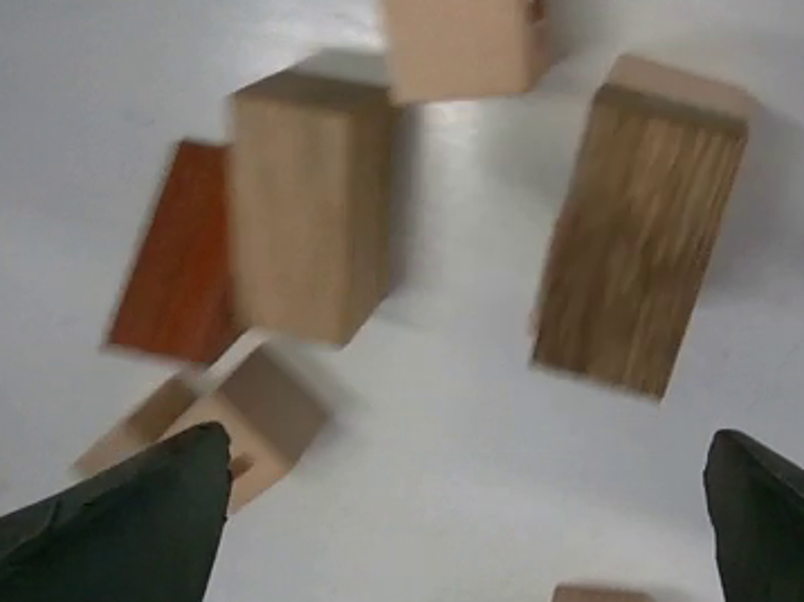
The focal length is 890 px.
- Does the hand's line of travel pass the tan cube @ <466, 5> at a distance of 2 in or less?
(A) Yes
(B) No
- (A) Yes
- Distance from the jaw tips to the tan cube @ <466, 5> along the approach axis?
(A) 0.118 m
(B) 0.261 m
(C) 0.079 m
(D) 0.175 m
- (C) 0.079 m
